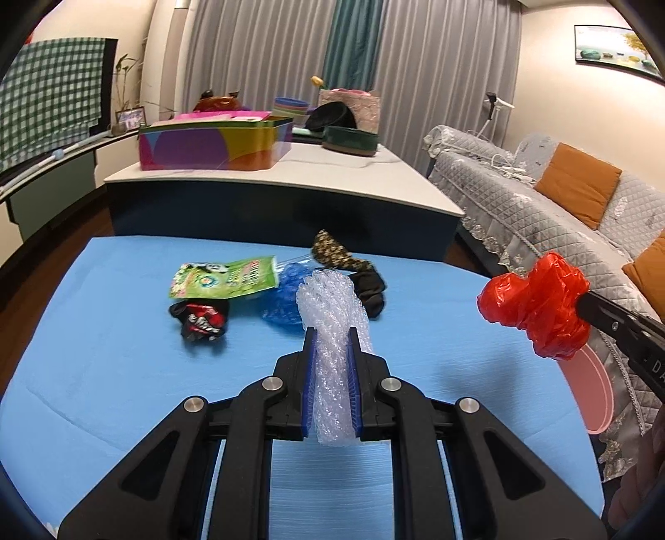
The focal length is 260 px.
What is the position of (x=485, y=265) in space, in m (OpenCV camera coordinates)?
(0.658, -0.024, 0.968)

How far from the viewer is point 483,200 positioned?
3.219 ft

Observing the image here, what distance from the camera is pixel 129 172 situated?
12.14 inches

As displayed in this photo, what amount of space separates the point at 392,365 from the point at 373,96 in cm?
84.3

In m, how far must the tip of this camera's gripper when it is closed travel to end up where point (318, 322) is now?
0.018

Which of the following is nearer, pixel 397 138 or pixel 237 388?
pixel 237 388

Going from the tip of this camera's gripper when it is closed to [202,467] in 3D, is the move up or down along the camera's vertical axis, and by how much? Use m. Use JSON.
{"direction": "down", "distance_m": 0.019}

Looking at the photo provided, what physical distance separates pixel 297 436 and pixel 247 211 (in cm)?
31.4

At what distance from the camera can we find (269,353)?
22.3 centimetres

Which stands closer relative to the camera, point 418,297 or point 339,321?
point 339,321

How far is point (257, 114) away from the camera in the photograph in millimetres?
379

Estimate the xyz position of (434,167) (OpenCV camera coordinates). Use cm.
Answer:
(67.3, -68.9, 150.3)

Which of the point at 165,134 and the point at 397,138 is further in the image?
the point at 397,138

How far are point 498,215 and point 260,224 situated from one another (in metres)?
0.959

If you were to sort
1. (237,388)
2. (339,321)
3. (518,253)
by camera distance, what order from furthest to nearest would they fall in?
(518,253), (237,388), (339,321)

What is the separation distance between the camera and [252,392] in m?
0.072

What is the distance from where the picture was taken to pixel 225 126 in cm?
29.2

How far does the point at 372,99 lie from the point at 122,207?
785 mm

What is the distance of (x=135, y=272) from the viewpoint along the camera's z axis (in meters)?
0.270

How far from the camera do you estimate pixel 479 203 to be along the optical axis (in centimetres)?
101.8

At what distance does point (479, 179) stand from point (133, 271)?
51.05 inches

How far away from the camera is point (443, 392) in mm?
209

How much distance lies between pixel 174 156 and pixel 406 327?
1.332 ft

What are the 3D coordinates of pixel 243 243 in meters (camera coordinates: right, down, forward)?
(-0.130, -0.040, 0.353)

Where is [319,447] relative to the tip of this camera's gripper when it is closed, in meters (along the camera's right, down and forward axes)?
(-0.010, 0.097, 0.028)

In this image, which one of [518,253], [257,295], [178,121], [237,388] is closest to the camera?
[237,388]

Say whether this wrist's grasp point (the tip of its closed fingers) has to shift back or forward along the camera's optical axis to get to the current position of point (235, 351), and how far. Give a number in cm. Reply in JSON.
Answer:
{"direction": "forward", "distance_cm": 8.6}
